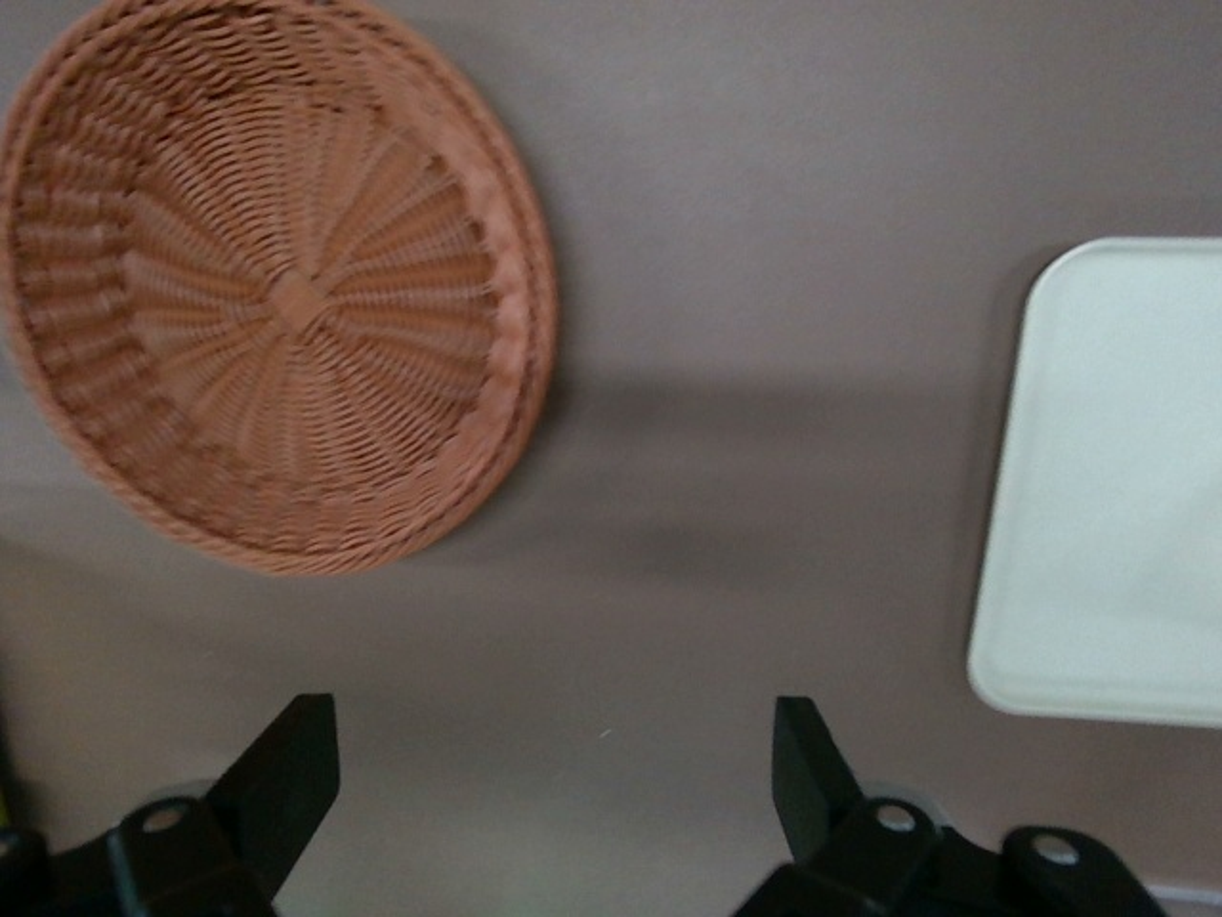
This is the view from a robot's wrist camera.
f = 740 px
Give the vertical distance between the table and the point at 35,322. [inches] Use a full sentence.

Relative to the table, the height of the point at 35,322 is 2.0 inches.

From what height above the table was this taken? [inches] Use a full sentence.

The camera is 16.1 inches above the table.

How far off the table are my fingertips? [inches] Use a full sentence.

To bring its tips level with the table, the hand must descend 10.7 inches.

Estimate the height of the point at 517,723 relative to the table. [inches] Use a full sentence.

Measured up from the table, the point at 517,723 is at 0.0 inches.

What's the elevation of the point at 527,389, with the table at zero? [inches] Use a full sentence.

Measured up from the table, the point at 527,389 is at 2.1 inches.

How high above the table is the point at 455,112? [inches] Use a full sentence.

The point at 455,112 is 2.1 inches above the table.

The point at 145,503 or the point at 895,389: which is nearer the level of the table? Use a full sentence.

Of the point at 145,503 and the point at 895,389, the point at 895,389 is lower.

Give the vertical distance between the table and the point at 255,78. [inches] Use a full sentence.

Relative to the table, the height of the point at 255,78 is 0.8 inches.

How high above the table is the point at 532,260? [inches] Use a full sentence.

Relative to the table, the height of the point at 532,260 is 2.2 inches.

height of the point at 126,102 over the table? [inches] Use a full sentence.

Relative to the table, the height of the point at 126,102 is 1.3 inches.

